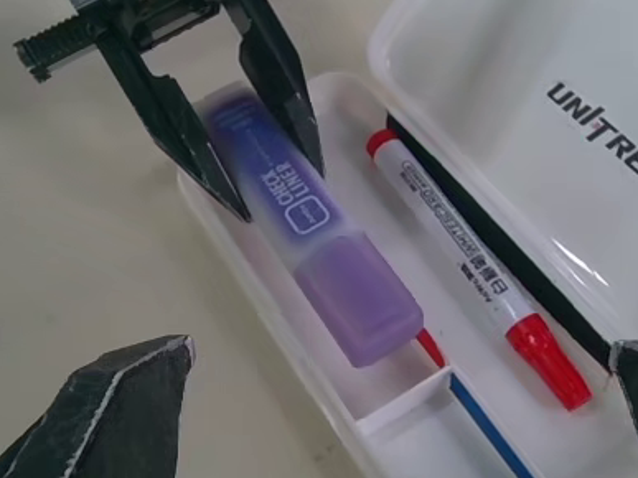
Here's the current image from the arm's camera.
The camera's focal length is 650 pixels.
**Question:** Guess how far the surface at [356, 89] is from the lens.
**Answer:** 0.287 m

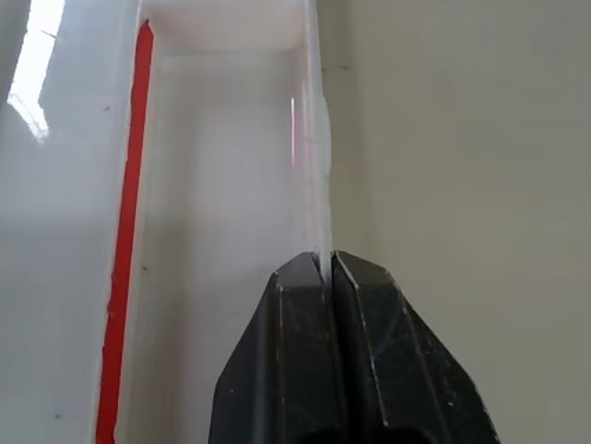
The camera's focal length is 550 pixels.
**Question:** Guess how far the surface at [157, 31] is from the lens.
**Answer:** 0.125 m

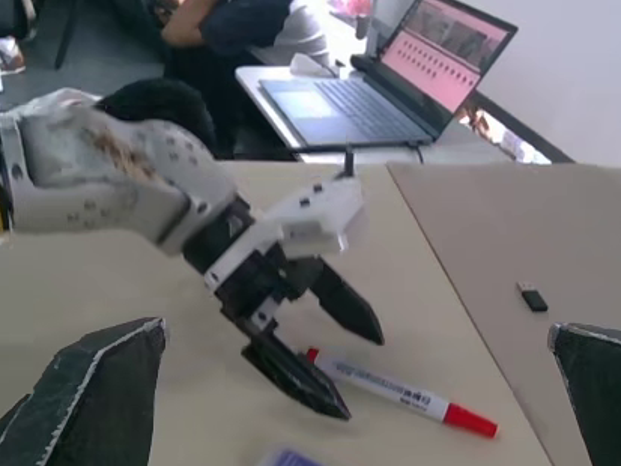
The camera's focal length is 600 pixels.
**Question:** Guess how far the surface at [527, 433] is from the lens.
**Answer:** 0.363 m

